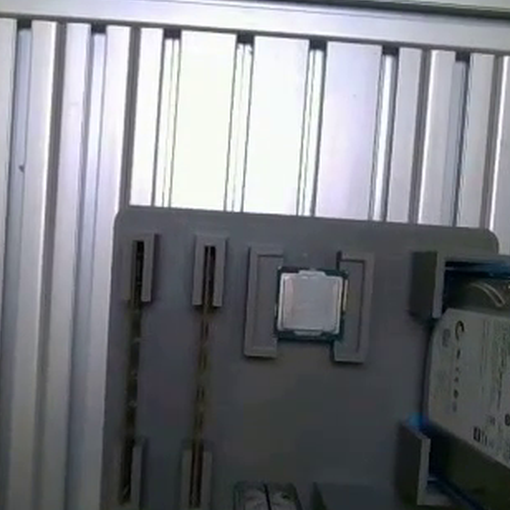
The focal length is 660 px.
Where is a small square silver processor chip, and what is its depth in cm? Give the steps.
Location: (310, 292)
Edge pixels: (310, 269), (310, 338)
Apparent span = 338 - 269 = 69 px
Actual span ≈ 3.6 cm
Depth = focal length · actual span / apparent span = 660 · 3.6 / 69 = 34.4 cm
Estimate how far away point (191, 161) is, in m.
0.352
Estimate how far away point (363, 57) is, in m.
0.351
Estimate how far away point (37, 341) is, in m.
0.356
